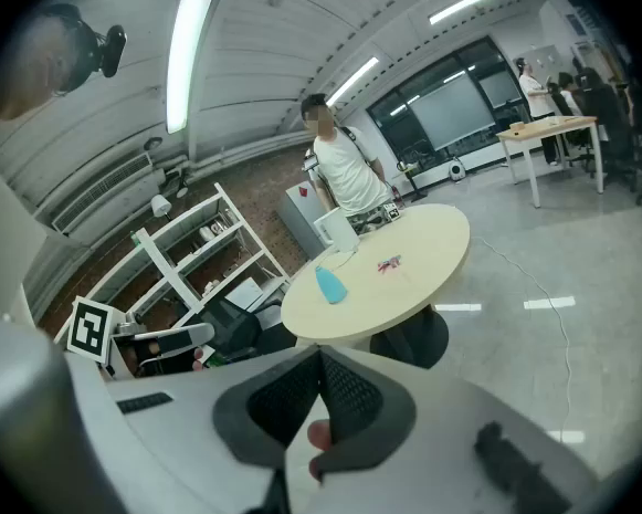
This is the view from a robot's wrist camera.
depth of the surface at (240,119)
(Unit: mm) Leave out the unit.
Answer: 2122
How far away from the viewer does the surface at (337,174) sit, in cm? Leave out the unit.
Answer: 118.4
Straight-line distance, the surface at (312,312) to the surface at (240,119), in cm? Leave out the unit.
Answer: 311.7
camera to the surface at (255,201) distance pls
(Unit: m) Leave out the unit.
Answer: 2.804
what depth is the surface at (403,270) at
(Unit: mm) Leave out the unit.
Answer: 527
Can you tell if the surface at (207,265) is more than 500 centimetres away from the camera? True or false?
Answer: false
